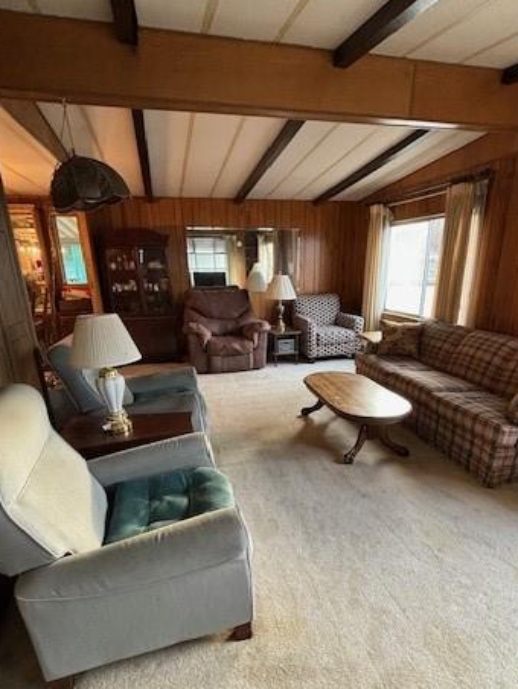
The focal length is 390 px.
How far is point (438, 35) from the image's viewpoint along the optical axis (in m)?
2.28

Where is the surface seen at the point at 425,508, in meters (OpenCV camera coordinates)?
(0.98, 0.97, 2.12)

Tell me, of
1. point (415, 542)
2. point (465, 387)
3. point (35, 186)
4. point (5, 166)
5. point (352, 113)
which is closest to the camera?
point (415, 542)

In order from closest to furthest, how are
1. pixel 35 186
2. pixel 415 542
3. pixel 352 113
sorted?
pixel 415 542, pixel 352 113, pixel 35 186

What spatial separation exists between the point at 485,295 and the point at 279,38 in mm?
2685

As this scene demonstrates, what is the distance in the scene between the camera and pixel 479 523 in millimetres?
1967

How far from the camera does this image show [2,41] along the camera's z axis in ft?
6.75

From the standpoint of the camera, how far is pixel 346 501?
222 cm

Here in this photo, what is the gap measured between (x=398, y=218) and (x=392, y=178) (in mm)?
465

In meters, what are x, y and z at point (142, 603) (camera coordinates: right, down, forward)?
(-0.37, 0.84, 1.14)

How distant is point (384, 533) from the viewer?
6.31 ft

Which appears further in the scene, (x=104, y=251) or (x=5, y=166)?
(x=104, y=251)

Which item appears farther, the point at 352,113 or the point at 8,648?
the point at 352,113

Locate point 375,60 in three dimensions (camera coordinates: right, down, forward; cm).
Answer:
(68, -160, 249)

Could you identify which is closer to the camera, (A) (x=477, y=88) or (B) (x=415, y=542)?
(B) (x=415, y=542)

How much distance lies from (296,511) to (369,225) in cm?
453

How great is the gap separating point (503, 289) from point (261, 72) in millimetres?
2625

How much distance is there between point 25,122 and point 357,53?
2.15 metres

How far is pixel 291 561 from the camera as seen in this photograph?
173 centimetres

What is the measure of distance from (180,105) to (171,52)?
216mm

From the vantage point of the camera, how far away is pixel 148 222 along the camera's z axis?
19.0 ft

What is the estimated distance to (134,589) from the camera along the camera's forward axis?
1119mm

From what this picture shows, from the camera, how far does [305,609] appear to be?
57.6 inches
